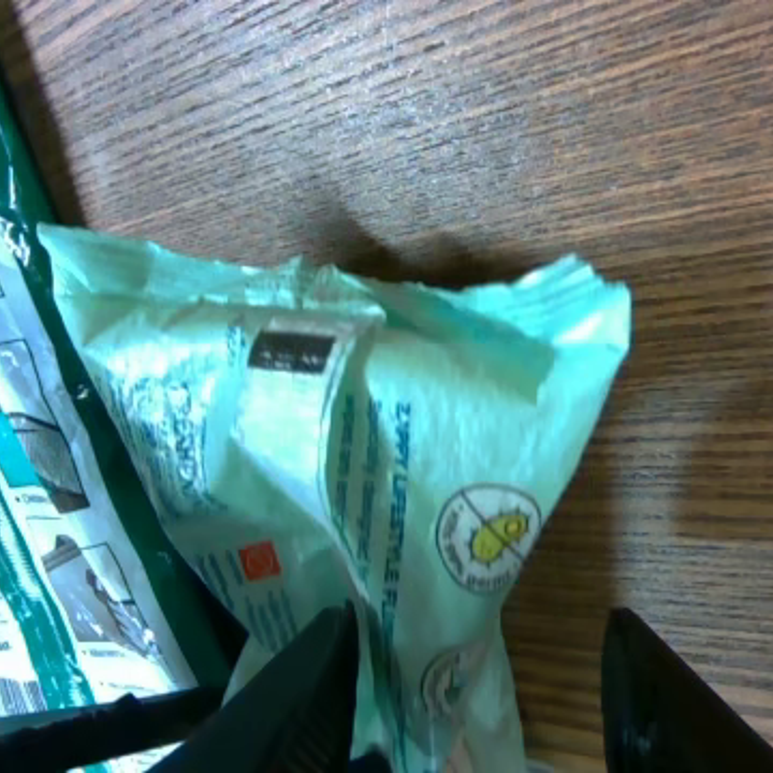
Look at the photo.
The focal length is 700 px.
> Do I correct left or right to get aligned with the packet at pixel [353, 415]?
Easy: left.
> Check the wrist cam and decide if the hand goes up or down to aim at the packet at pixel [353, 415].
Nudge it up.
